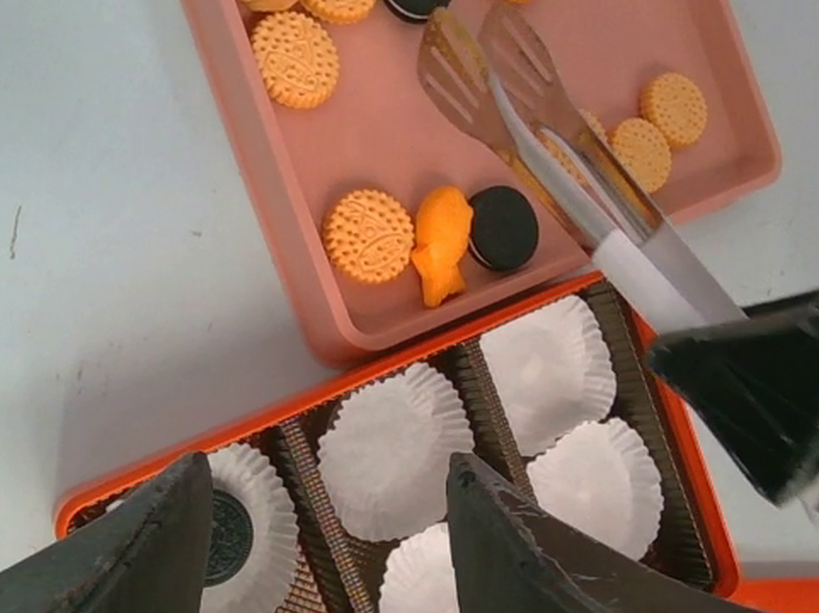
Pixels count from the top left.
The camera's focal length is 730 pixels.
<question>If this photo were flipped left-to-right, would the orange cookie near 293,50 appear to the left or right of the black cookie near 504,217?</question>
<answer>right</answer>
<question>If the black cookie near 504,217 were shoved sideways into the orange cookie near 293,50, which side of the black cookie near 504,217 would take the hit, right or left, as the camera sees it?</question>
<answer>left</answer>
